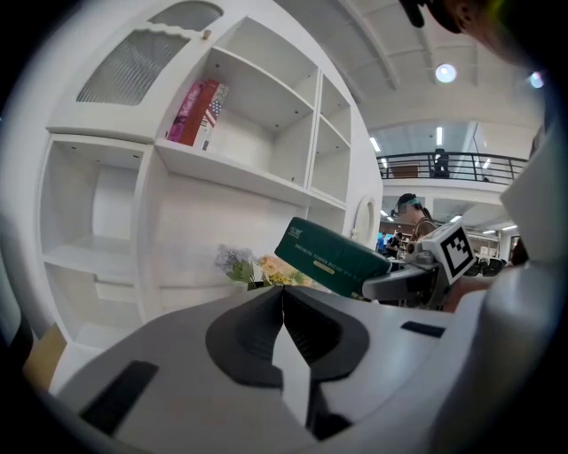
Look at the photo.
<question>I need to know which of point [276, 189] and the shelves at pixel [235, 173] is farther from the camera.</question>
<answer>Point [276, 189].</answer>
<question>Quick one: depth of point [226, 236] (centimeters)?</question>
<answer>Approximately 52.5 centimeters.</answer>
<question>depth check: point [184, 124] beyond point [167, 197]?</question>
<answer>No.</answer>
